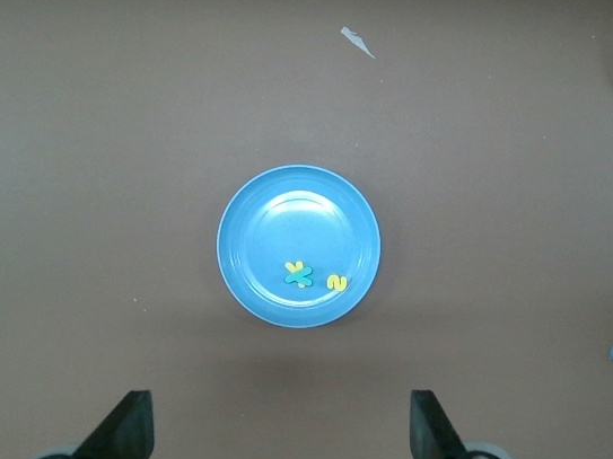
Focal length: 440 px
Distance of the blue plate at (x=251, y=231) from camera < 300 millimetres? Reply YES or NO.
NO
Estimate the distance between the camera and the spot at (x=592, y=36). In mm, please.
540
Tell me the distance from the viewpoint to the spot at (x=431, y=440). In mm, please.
121
